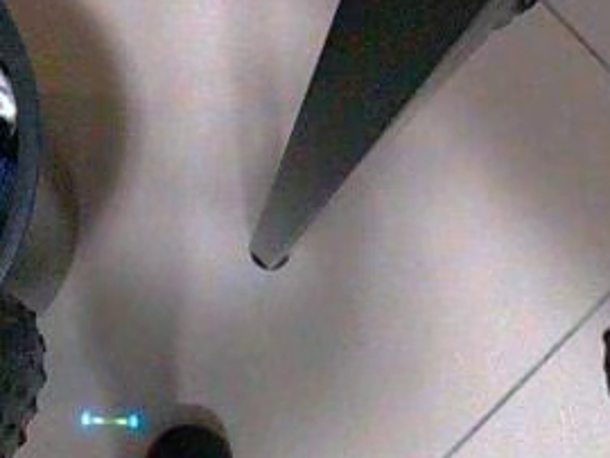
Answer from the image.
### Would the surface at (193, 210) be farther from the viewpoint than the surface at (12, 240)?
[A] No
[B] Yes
B

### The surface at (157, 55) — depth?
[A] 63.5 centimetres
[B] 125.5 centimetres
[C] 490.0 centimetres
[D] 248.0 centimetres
A

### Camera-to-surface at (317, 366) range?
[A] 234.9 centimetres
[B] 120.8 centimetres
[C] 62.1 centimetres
C

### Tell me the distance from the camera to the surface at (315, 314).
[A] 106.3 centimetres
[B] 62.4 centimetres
B

